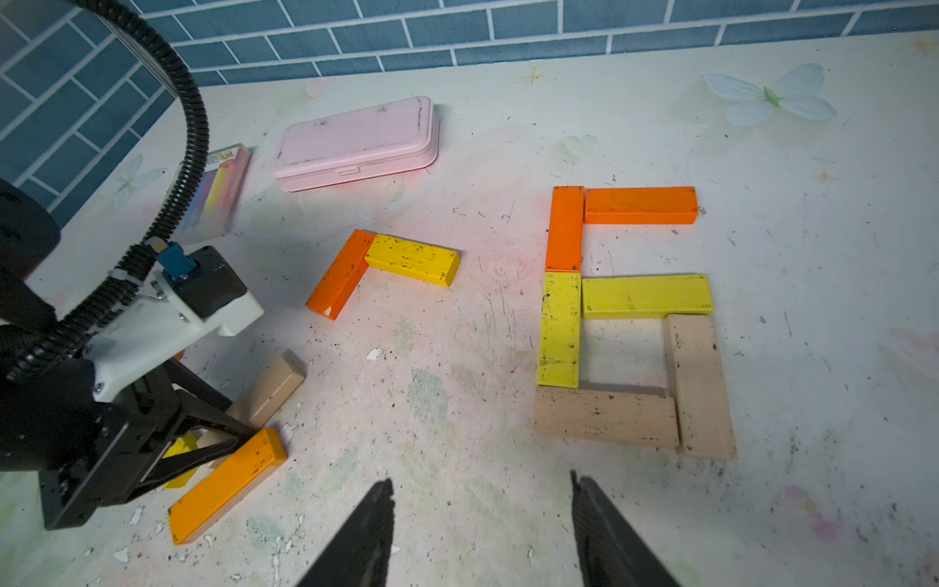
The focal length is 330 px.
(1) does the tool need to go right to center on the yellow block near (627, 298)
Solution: yes
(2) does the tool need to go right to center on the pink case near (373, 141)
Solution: no
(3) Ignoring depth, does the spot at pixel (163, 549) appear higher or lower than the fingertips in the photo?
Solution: lower
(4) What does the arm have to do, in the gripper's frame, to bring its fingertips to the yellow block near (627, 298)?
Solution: right by 11.6 centimetres; down by 2.1 centimetres; forward by 16.7 centimetres
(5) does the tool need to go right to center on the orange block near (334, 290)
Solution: no
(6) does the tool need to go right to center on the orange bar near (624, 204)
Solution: yes
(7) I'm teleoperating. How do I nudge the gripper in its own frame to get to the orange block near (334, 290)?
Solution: left by 13.6 centimetres; down by 4.1 centimetres; forward by 22.3 centimetres
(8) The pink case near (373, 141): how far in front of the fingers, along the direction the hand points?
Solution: 34.9 centimetres
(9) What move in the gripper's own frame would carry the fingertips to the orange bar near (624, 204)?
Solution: right by 13.0 centimetres; up by 3.1 centimetres; forward by 23.6 centimetres
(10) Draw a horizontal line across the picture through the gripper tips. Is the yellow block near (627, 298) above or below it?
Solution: above
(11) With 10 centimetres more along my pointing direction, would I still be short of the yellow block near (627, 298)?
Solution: yes
